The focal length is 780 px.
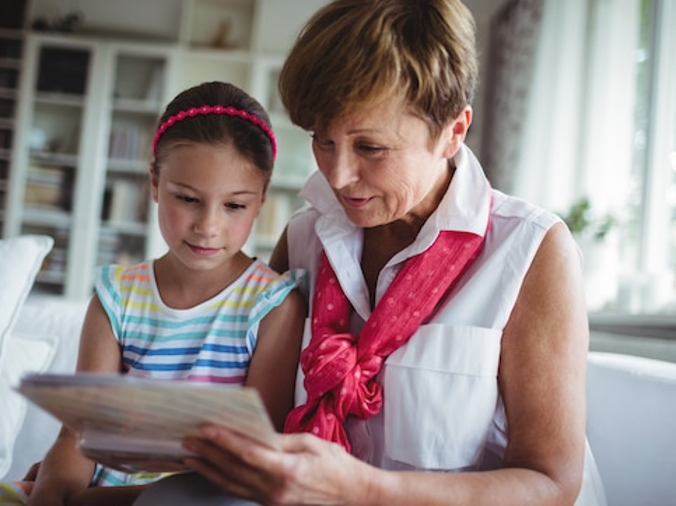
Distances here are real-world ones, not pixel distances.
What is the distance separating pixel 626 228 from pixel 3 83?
13.5 feet

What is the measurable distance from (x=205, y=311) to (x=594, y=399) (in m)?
0.69

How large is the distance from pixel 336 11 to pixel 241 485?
2.12 feet

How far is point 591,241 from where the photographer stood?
3.37 m

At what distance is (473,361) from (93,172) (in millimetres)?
4723

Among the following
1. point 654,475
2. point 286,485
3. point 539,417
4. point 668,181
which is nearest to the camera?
point 286,485

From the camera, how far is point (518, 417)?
0.99m

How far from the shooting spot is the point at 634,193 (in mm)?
3566

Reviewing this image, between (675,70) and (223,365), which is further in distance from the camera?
(675,70)

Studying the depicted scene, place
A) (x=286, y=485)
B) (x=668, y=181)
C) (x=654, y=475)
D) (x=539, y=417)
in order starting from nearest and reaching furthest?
1. (x=286, y=485)
2. (x=539, y=417)
3. (x=654, y=475)
4. (x=668, y=181)

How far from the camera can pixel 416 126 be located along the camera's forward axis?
106 centimetres

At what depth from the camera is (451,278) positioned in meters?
1.09

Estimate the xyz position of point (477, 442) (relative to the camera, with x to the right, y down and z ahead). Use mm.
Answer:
(183, 249, 1026)

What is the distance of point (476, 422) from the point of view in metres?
1.02

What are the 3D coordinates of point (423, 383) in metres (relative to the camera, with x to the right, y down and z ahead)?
(0.11, 0.17, 1.03)

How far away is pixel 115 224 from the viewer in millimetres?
5337

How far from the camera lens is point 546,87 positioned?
4195 mm

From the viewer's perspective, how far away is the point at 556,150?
4.13 meters

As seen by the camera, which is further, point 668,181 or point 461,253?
point 668,181

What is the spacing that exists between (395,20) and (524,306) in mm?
417

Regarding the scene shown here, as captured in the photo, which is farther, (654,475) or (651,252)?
(651,252)

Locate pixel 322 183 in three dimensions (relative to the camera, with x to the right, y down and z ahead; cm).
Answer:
(-3, -12, 132)

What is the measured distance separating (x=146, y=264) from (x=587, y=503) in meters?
0.77
